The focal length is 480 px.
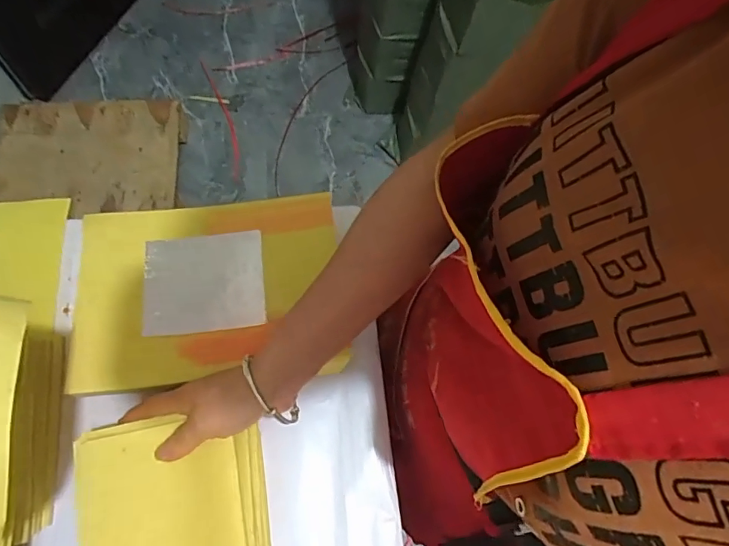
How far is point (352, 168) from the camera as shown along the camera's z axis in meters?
1.65

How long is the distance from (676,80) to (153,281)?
0.39m

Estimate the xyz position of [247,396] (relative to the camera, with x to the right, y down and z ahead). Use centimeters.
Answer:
(-8.2, 8.7, 33.4)

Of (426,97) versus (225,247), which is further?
(426,97)

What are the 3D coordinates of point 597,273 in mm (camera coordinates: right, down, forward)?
(95, 0, 198)

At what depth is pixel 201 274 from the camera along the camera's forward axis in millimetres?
425

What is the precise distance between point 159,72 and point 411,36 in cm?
95.0

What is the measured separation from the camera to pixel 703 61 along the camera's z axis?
164 mm

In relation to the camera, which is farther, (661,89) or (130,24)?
(130,24)

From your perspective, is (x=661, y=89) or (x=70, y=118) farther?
(x=70, y=118)

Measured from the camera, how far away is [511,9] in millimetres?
1067

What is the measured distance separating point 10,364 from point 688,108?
1.030 ft

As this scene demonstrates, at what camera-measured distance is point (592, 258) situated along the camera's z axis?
0.648 feet

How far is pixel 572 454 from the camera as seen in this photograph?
19.7 centimetres

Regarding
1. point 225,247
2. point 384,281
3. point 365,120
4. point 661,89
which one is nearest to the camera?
point 661,89

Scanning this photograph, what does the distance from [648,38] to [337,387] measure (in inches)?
14.25

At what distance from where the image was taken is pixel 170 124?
157.9 cm

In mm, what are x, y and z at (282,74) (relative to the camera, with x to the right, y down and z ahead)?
(-313, -752, 1782)

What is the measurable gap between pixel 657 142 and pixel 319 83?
69.69 inches

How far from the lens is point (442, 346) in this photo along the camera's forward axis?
1.150 feet

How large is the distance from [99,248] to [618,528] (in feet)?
1.37

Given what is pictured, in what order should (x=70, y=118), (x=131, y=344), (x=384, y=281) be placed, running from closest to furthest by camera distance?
(x=384, y=281) → (x=131, y=344) → (x=70, y=118)

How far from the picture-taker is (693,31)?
0.17 metres
